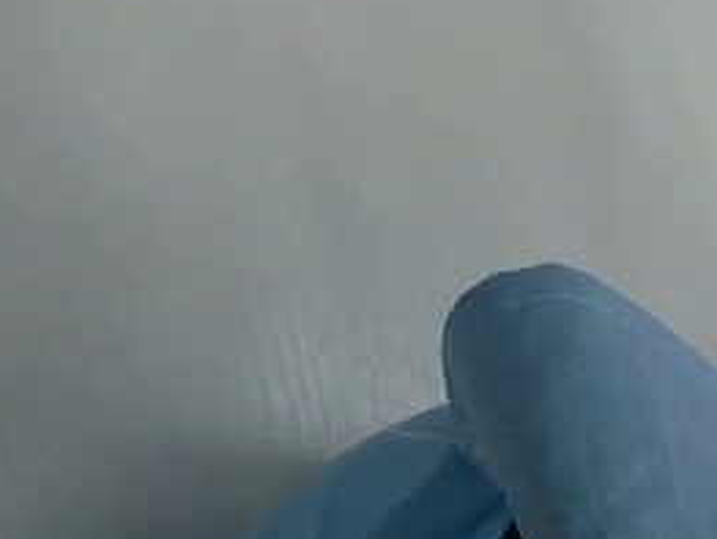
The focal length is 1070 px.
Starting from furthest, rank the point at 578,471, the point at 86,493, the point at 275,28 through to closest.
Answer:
1. the point at 275,28
2. the point at 86,493
3. the point at 578,471

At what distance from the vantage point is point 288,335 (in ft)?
1.000

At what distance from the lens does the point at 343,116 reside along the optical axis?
318 mm

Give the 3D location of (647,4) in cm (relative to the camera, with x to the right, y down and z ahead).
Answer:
(9.6, -8.9, 35.8)

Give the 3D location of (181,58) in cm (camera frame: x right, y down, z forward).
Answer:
(-4.5, -5.5, 30.5)

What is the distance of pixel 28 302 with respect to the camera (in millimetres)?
284

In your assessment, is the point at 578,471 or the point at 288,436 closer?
the point at 578,471

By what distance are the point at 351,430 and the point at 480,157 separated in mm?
92

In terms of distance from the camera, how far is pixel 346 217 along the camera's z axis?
0.314 meters

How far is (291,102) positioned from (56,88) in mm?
60

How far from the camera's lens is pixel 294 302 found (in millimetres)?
307

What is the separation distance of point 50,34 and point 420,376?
0.131 m

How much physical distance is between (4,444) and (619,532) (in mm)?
212

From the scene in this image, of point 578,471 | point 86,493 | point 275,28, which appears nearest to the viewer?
point 578,471

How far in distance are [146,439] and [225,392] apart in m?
0.024

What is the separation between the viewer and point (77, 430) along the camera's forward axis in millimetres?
284

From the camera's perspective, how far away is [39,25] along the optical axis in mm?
293

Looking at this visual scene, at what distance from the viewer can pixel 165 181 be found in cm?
29.9

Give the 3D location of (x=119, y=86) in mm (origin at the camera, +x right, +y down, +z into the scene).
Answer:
(-60, -46, 298)

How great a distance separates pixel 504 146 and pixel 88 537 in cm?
16.4

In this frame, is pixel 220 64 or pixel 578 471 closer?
pixel 578 471

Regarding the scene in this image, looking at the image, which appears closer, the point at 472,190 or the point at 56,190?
the point at 56,190

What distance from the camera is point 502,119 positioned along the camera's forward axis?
0.335 meters
